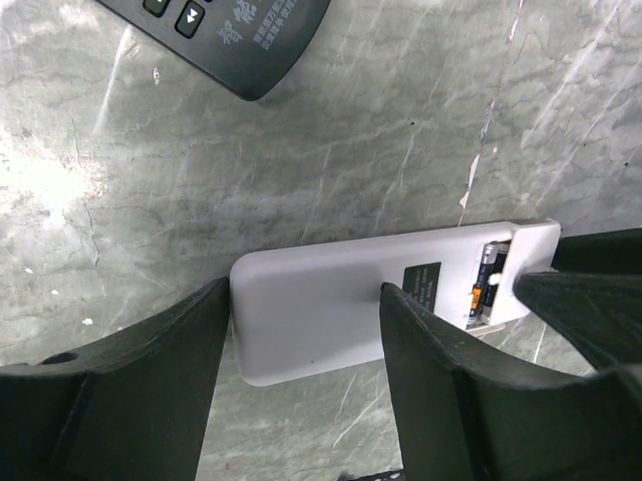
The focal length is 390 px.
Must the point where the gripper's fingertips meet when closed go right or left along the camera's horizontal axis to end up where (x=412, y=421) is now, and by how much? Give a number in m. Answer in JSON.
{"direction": "right", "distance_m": 0.029}

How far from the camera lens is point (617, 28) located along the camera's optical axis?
16.1 cm

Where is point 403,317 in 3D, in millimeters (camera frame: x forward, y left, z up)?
(108, -23, -20)

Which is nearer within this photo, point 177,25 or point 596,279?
point 177,25

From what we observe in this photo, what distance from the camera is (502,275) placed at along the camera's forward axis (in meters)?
0.174

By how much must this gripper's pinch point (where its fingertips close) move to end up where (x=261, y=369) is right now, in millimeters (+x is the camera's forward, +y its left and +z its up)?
(1, 16, -31)

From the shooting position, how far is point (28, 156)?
11.6 centimetres

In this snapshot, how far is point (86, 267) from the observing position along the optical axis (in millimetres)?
134

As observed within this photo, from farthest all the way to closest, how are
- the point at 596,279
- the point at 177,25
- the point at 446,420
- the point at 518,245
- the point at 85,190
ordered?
the point at 518,245 > the point at 596,279 > the point at 85,190 > the point at 177,25 > the point at 446,420

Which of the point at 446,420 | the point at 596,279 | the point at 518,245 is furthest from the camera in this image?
the point at 518,245

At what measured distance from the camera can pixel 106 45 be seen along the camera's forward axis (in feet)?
0.365

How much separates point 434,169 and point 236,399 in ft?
0.437

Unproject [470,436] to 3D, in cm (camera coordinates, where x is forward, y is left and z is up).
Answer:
(6.2, -2.4, -3.1)

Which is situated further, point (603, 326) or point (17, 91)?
point (603, 326)

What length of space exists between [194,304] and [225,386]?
0.073m

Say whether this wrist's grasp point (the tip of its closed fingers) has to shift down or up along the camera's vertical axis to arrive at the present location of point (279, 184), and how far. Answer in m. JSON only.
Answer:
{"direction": "up", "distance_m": 0.039}

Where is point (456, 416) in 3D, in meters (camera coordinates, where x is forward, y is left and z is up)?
(0.067, -0.024, -0.030)

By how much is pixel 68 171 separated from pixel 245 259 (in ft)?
0.202

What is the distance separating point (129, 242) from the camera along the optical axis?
0.444 ft

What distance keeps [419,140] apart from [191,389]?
119mm

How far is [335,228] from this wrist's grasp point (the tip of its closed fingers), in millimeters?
28

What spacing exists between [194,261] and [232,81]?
0.226 ft

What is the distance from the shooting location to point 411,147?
0.505 feet

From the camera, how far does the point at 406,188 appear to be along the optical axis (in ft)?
0.526

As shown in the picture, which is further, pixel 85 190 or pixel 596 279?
pixel 596 279

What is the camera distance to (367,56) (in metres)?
0.135

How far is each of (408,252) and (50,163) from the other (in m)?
0.124
